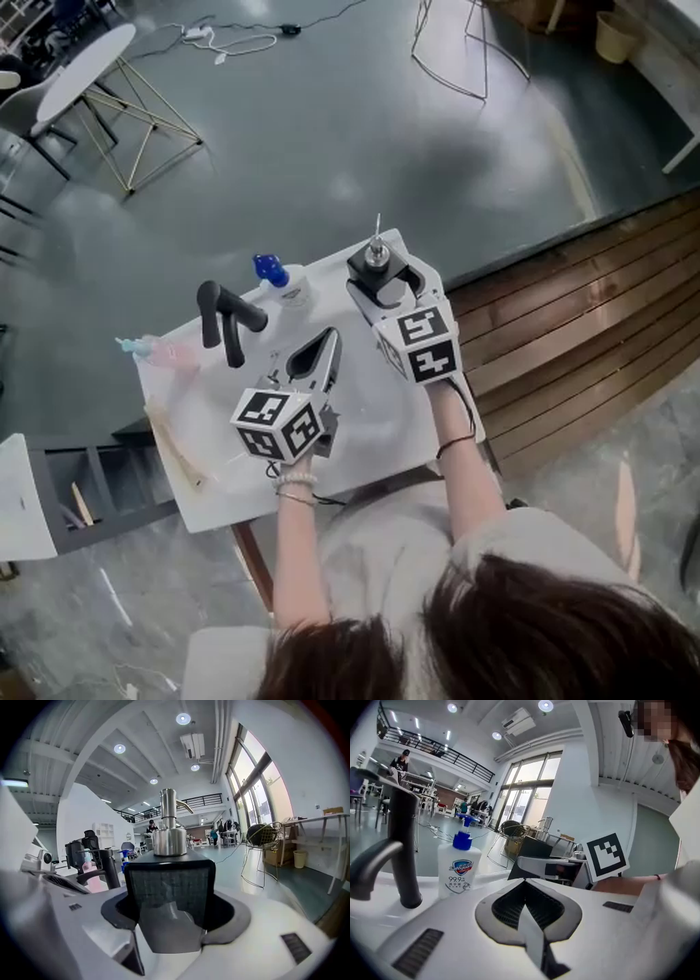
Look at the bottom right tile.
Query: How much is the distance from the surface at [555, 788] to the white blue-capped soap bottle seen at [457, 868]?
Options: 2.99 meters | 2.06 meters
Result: 2.99 meters
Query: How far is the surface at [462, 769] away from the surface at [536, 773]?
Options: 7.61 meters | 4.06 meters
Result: 4.06 meters
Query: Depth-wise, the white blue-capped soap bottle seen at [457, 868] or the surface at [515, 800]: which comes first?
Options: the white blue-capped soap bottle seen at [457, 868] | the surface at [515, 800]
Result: the white blue-capped soap bottle seen at [457, 868]
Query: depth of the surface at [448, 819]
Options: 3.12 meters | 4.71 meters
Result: 3.12 meters
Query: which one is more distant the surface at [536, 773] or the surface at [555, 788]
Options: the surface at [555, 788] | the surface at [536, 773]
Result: the surface at [536, 773]
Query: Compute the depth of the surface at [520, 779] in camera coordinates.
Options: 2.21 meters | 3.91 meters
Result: 3.91 meters
